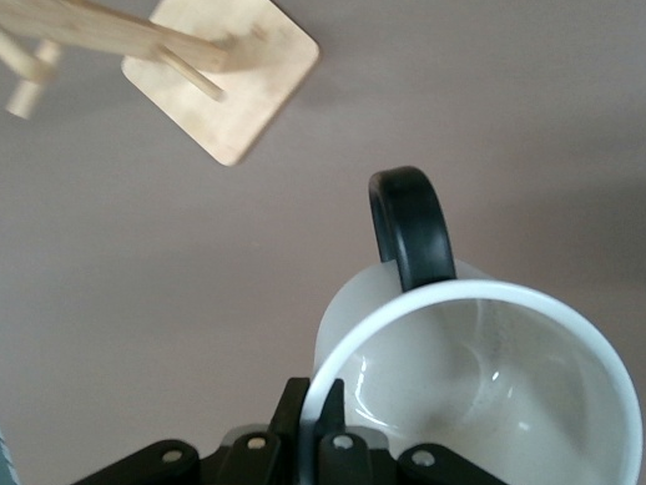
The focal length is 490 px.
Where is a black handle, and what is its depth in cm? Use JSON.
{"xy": [412, 237], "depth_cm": 13.1}
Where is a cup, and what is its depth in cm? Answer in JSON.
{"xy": [468, 362], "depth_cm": 19.1}
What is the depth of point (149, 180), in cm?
55.1
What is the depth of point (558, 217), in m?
0.48
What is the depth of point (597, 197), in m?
0.47
